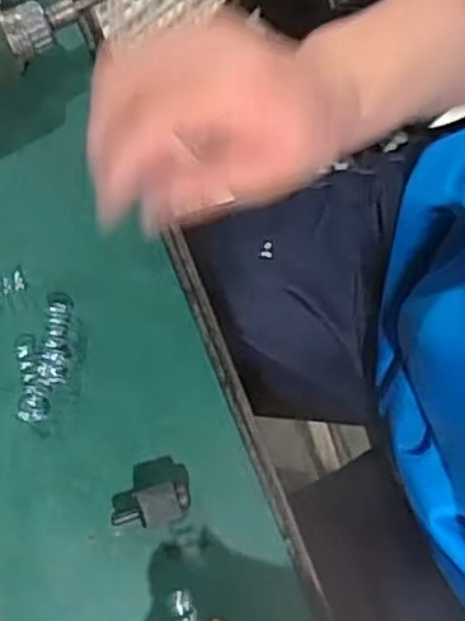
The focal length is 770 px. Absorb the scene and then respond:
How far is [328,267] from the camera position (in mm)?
513

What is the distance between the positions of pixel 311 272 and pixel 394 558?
0.190 metres

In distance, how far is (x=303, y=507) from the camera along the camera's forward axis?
0.514 m

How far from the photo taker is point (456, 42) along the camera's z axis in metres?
0.368

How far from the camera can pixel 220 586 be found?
14.62 inches

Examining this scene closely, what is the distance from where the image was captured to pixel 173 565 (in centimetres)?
37.1

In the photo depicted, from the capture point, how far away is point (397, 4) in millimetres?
374

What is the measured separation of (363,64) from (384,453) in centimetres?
33.5

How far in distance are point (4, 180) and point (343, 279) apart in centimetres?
23.0

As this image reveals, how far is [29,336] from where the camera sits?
383mm

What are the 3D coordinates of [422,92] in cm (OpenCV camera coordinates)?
(8.5, -10.0, 36.9)

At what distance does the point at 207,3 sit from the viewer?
1218 mm

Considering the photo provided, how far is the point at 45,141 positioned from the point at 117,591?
9.29 inches

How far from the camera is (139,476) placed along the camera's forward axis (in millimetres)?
376

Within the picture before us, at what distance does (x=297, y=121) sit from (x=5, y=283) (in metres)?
0.168

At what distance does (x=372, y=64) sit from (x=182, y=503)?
221 millimetres

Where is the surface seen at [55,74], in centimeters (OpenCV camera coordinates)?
(-9.7, -12.8, 41.2)

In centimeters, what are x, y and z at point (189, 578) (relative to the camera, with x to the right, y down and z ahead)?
(-2.1, 13.1, 37.1)
